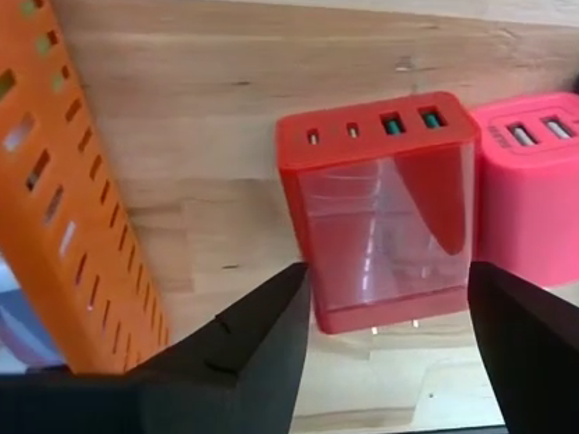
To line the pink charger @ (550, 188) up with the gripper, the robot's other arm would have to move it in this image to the left.
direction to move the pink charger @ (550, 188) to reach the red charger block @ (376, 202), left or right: left
